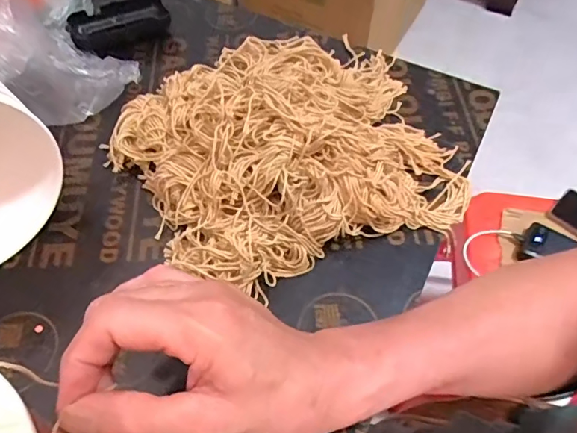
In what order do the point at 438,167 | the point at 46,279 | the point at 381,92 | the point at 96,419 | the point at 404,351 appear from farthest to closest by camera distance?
the point at 381,92 > the point at 438,167 > the point at 46,279 > the point at 404,351 > the point at 96,419

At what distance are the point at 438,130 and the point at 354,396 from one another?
30.3cm

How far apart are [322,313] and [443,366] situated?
10.7 centimetres

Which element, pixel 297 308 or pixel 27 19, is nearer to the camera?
pixel 297 308

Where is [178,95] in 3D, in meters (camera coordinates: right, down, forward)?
(-0.102, -0.112, 0.431)

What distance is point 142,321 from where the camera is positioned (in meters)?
0.216

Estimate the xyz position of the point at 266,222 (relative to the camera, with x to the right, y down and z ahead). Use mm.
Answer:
(-18, 5, 374)

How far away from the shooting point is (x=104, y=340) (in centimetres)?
21.7

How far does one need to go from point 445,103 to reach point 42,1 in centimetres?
45.5

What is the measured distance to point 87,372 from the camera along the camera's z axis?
8.57 inches

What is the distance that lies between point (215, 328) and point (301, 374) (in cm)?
5.5

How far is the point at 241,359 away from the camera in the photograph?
8.73 inches

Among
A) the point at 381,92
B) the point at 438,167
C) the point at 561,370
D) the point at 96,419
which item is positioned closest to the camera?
the point at 96,419

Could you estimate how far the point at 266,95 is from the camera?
0.379 m

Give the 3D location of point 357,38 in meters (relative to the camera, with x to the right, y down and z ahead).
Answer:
(0.222, -0.569, 1.483)

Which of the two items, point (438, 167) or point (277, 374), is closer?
point (277, 374)

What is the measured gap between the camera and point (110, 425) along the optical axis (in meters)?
0.214

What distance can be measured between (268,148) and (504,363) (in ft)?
0.753

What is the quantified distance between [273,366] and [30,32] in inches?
15.05

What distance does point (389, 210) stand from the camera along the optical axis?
15.43 inches

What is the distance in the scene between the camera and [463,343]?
299 millimetres

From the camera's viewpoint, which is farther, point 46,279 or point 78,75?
point 78,75

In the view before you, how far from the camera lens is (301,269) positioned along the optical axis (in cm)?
38.2
